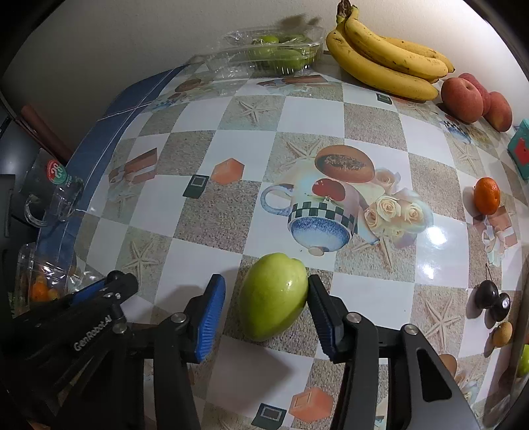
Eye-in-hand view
> Let me know whether the green fruit at pixel (272, 296) exceeds 6 centimeters in width.
(A) No
(B) Yes
A
> Find the distance between the green fruit at pixel (272, 296) and the camera.
(A) 10 centimeters
(B) 1 centimeter
(C) 5 centimeters
(D) 3 centimeters
A
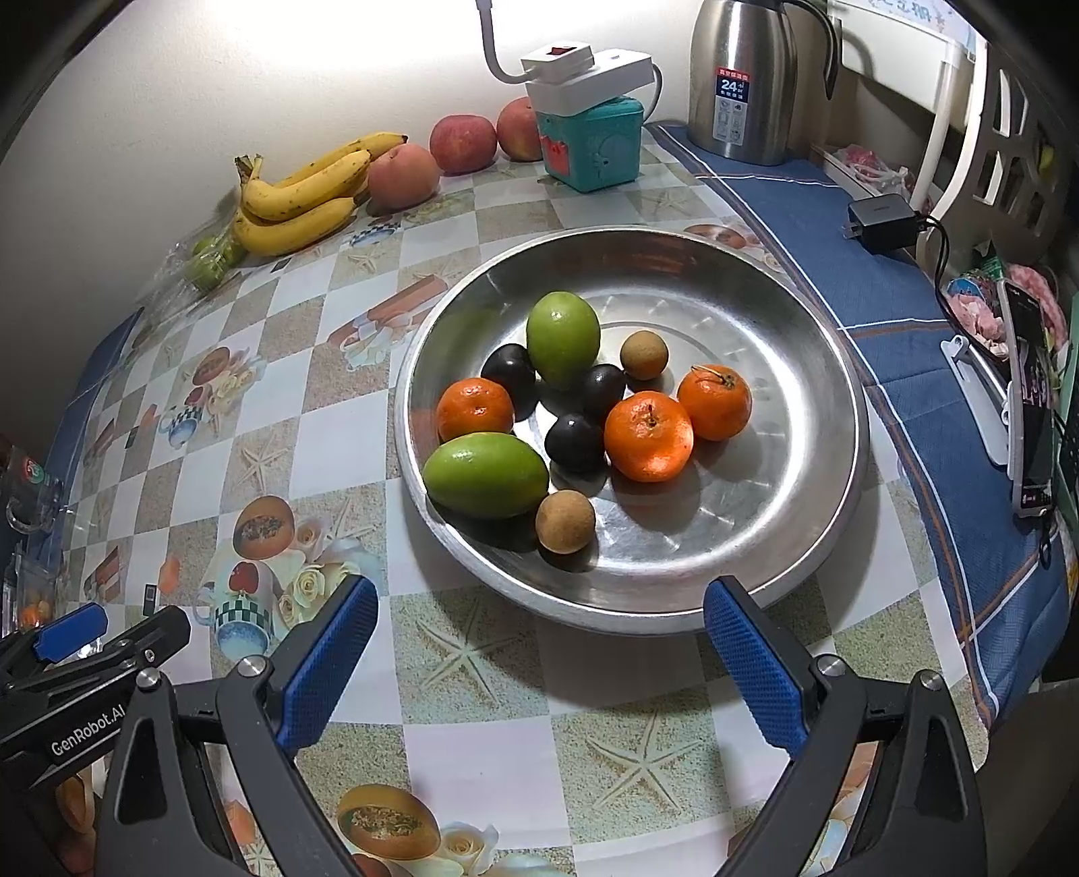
> Let me know whether the green mango at pixel (492, 476) exceeds 7 centimeters in width.
(A) Yes
(B) No
B
> Find the distance between the tangerine at pixel (646, 430) and the camera.
(A) 17 centimeters
(B) 4 centimeters
(C) 8 centimeters
(D) 35 centimeters
A
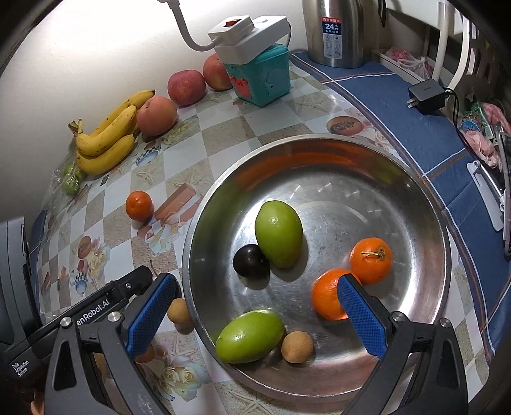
> Find the distance between the small brown longan at pixel (297, 349) and the camera.
(A) 18 centimeters
(B) 8 centimeters
(C) 12 centimeters
C
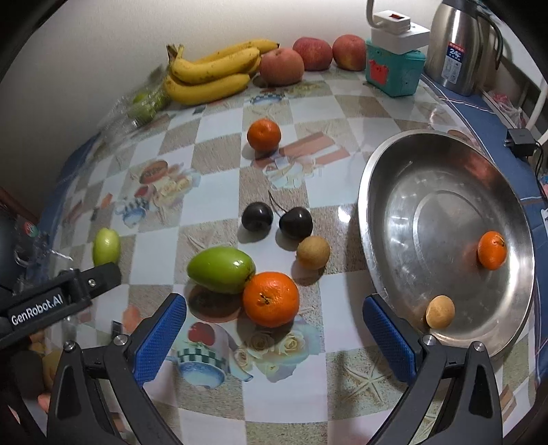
> Find the distance between the small tan ball-shaped fruit at pixel (312, 251) and the camera.
(A) 7 centimeters
(B) 31 centimeters
(C) 15 centimeters
C
